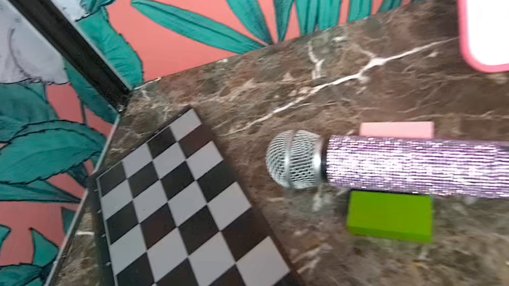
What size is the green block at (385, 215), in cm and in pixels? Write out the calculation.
Actual size ≈ 6.0 cm
Endpoints: (348, 212), (432, 219)
Size in the image = √((432 − 348)² + (219 − 212)²) = 84 px
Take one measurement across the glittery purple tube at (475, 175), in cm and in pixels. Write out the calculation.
Actual size ≈ 3.6 cm
Endpoints: (474, 196), (477, 141)
Size in the image = √((477 − 474)² + (196 − 141)²) = 55 px
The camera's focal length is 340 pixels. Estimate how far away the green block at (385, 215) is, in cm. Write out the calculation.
Distance = focal length × actual size ÷ size in the image = 340 × 6.0 ÷ 84 = 24.3 cm
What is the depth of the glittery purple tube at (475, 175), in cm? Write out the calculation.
Distance = focal length × actual size ÷ size in the image = 340 × 3.6 ÷ 55 = 22.3 cm
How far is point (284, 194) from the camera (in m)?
0.312
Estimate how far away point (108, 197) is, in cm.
34.6
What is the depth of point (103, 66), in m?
0.521
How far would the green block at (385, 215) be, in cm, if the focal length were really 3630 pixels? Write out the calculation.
Distance = focal length × actual size ÷ size in the image = 3630 × 6.0 ÷ 84 = 259.3 cm
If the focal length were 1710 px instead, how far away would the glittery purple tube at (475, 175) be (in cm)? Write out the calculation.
Distance = focal length × actual size ÷ size in the image = 1710 × 3.6 ÷ 55 = 111.9 cm
